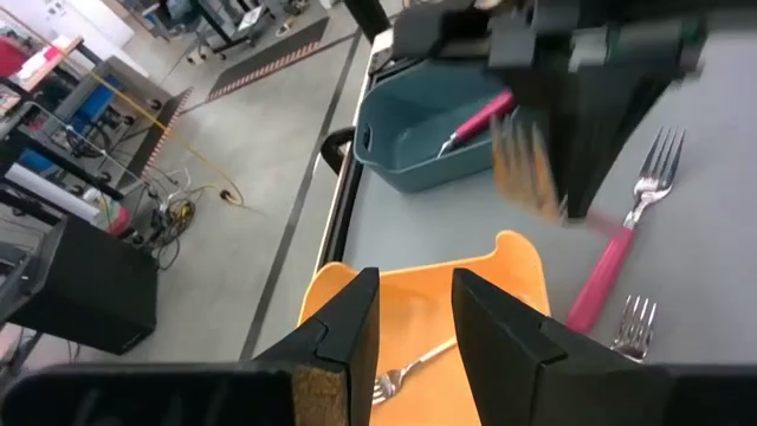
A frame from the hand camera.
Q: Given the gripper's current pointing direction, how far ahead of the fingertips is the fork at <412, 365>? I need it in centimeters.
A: ~17.8 centimeters.
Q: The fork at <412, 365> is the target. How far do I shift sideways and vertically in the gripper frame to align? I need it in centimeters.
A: Right: 1.6 centimeters, down: 18.5 centimeters.
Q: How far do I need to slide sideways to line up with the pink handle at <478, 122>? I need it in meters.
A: Right: 0.105 meters.
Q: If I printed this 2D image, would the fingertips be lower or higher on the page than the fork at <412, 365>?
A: Higher.
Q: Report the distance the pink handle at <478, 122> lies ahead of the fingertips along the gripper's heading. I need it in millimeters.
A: ~376 millimeters.
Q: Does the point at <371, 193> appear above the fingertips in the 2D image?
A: Yes.
